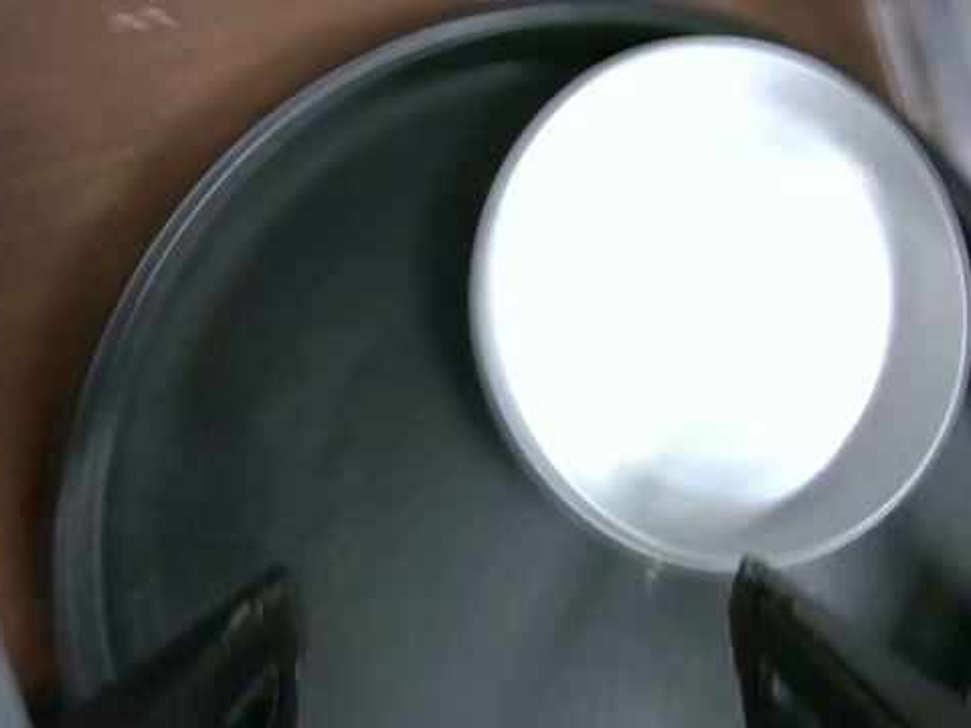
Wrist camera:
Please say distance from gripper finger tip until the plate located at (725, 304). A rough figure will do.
19 centimetres
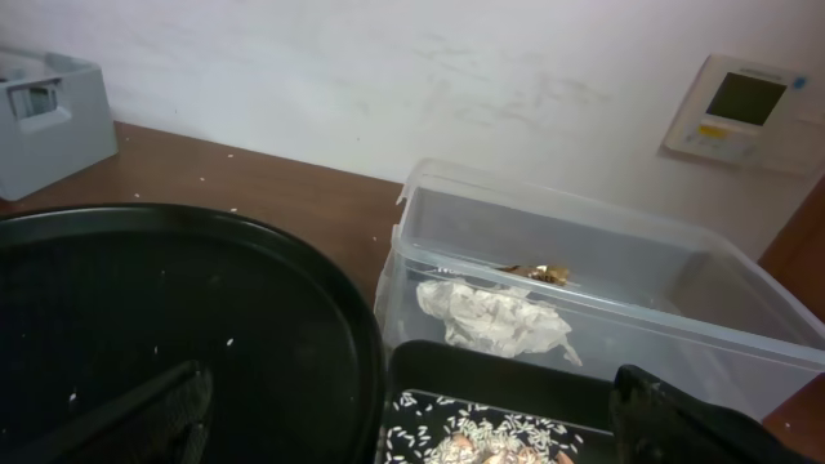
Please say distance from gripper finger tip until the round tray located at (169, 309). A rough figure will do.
29 centimetres
